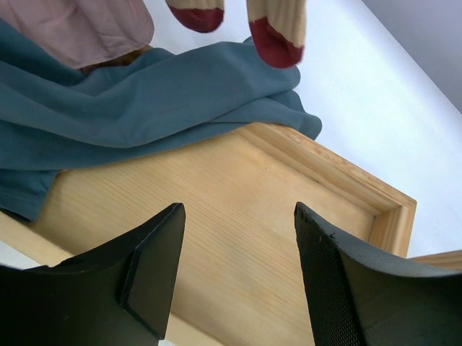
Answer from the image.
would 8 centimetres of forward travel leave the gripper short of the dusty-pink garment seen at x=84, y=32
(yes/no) yes
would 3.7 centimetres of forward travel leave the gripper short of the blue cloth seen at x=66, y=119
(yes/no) yes
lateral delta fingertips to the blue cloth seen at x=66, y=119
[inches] left by 4.9 inches
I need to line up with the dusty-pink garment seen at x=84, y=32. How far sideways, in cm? left by 14.1 centimetres
